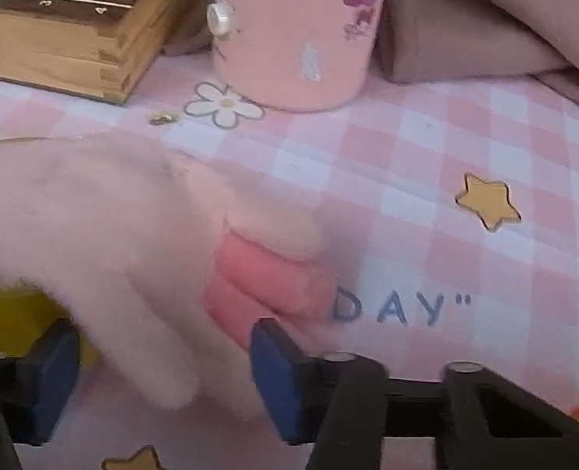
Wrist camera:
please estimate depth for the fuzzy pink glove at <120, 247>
15.6cm.

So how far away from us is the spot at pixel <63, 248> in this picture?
15.0cm.

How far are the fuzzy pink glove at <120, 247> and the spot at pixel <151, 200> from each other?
2.3cm.

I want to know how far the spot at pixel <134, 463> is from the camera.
17.5cm.

